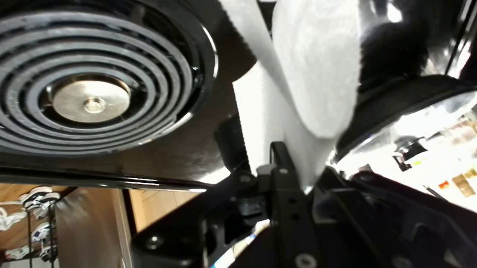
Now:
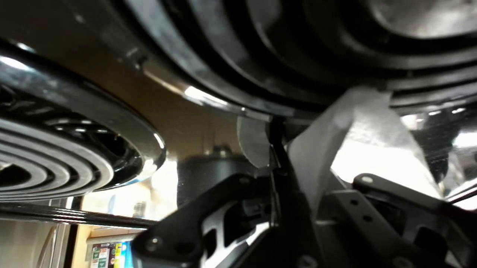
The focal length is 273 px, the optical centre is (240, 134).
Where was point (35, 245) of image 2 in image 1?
out of view
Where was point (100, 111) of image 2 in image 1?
[188, 19]
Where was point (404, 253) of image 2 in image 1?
on the gripper
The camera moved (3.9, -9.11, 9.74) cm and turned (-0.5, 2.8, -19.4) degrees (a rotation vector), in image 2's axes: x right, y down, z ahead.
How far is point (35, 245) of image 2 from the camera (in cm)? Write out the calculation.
In image 1: out of view, so can't triangulate
Estimated depth ≈ 177.3 cm
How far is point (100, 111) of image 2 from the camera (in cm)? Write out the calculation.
In image 1: (188, 19)
Lens distortion: small
Without the rotation = (188, 19) rotated by (0.5, -2.8, 19.4) degrees = (216, 2)
Disparity in x = 216 − 100 = 116 px
Pixels from centre = 216 − 240 = -24 px
Depth = (focal length × move right − pixels from centre × move ahead) / disparity = (273 × 3.9 − (-24) × 9.74) / 116 = (1064.7 − (-233.76)) / 116 = 1298.46 / 116 = 11.2 cm
